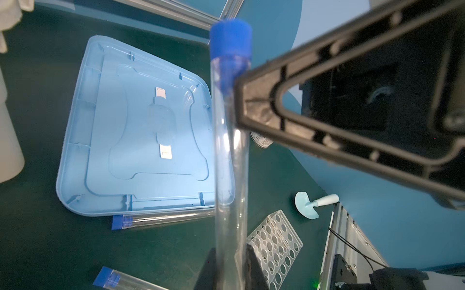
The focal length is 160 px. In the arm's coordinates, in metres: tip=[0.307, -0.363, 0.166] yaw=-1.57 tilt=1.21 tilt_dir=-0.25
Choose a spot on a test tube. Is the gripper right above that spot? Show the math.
Test tube: pixel (110, 279)
Going straight down, the gripper lands at: (157, 279)
Gap right in the image ≈ -0.049 m
Gap up in the image ≈ -0.002 m
Image right, in the arm's axes = (cos(yaw), sin(yaw)) = (cos(-1.57), sin(-1.57)) = (0.001, -1.000)
Image up, in the arm's axes = (-sin(yaw), cos(yaw)) = (1.000, 0.001)
Move = gap right * image right + gap up * image up = -0.049 * (0.001, -1.000) + (-0.002) * (1.000, 0.001) = (-0.002, 0.049) m
Target = tip + move = (0.307, -0.363) + (-0.002, 0.049) = (0.305, -0.314) m
Length of the move = sqrt((-0.002)^2 + 0.049^2) = 0.049 m
Lined up (within 0.02 m)? 0.049 >= 0.02, so no
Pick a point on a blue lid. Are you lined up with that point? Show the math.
Blue lid: pixel (136, 163)
Going straight down, the gripper lands at: (157, 279)
Gap right in the image ≈ -0.066 m
Gap up in the image ≈ 0.130 m
Image right, in the arm's axes = (cos(yaw), sin(yaw)) = (cos(-1.57), sin(-1.57)) = (0.001, -1.000)
Image up, in the arm's axes = (-sin(yaw), cos(yaw)) = (1.000, 0.001)
Move = gap right * image right + gap up * image up = -0.066 * (0.001, -1.000) + 0.130 * (1.000, 0.001) = (0.130, 0.066) m
Target = tip + move = (0.307, -0.363) + (0.130, 0.066) = (0.437, -0.297) m
Length of the move = sqrt(0.130^2 + 0.066^2) = 0.146 m
Lined up (within 0.02 m)? 0.146 >= 0.02, so no
